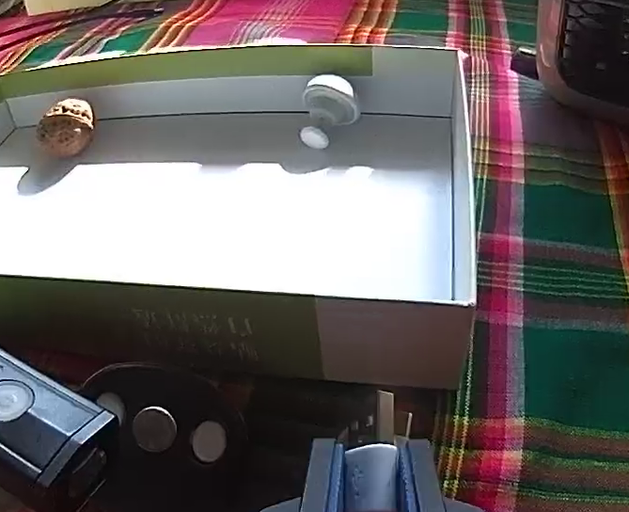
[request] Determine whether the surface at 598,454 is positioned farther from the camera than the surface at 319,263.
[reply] No.
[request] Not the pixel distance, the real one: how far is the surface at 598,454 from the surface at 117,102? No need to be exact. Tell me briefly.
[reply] Just about 263 millimetres.
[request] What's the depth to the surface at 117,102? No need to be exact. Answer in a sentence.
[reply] That's 279 millimetres.
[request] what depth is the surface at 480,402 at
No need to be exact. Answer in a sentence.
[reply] The surface at 480,402 sits about 152 millimetres away.
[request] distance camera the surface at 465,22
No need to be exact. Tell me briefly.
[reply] 358 millimetres, roughly.
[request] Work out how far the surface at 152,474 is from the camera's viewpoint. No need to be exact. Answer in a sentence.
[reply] It's roughly 128 millimetres from the lens.
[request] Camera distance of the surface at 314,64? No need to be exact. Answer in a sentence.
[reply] That's 250 millimetres.
